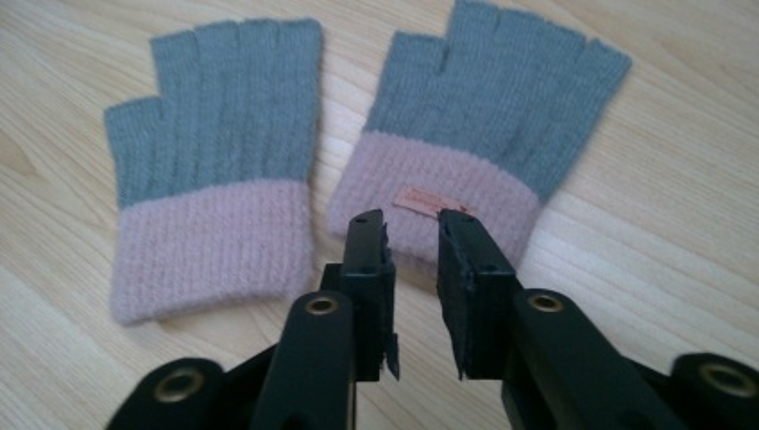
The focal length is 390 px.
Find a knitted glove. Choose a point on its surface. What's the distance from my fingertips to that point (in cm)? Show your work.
Where the fingertips would meet: pixel (409, 237), depth ≈ 11.2 cm
Knitted glove: pixel (212, 142), depth ≈ 19.2 cm
Ahead = object depth - fingertip depth = 19.2 - 11.2 = 8.0 cm
Right of the fingertips ≈ -9.1 cm
Down from the fingertips ≈ -4.2 cm
Total distance = √(ahead² + right² + down²) = √(8.0² + (-9.1)² + (-4.2)²) = 12.8 cm
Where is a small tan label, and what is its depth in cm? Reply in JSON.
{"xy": [414, 199], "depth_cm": 16.3}
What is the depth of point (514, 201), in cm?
17.8
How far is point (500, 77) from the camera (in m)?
0.20
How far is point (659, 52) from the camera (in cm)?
20.4
